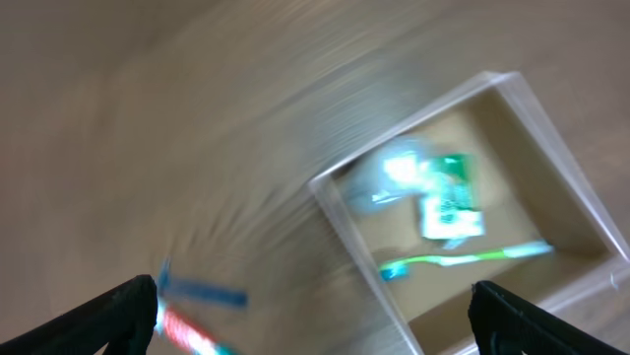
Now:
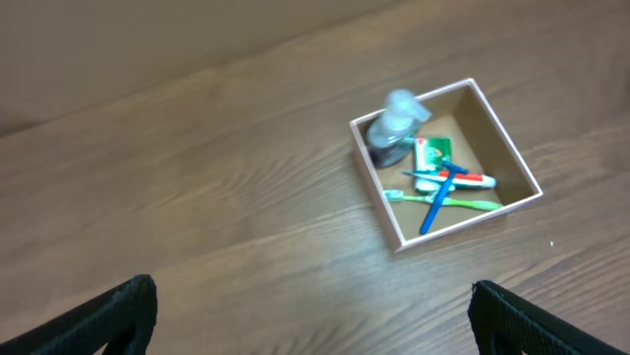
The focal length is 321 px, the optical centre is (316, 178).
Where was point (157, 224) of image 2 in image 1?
hidden
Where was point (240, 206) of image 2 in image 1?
[184, 290]
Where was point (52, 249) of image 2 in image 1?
out of view
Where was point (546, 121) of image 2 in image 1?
[600, 99]
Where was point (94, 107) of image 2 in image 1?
out of view
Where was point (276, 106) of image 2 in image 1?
[202, 131]
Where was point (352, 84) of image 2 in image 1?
[307, 80]
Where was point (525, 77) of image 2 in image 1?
[563, 29]
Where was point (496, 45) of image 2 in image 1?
out of view
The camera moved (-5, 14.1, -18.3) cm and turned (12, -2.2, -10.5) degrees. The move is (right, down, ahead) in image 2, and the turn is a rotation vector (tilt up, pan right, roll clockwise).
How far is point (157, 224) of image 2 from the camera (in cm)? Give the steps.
Match in image 1: hidden, so can't triangulate
Depth ≈ 56.3 cm
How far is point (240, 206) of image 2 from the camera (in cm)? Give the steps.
Match in image 1: (184, 290)
Lens distortion: small
With the camera's turn undone = (184, 290) rotated by (-12, 2.2, 10.5) degrees = (161, 341)
Shift in y = 341 - 206 = 135 px
Pixels from centre = 341 - 178 = 163 px
Depth = (focal length × move down - pixels from centre × move ahead) / shift = (321 × 14.1 - 163 × (-18.3)) / 135 = (4526.1 - (-2982.9)) / 135 = 7509 / 135 = 55.6 cm
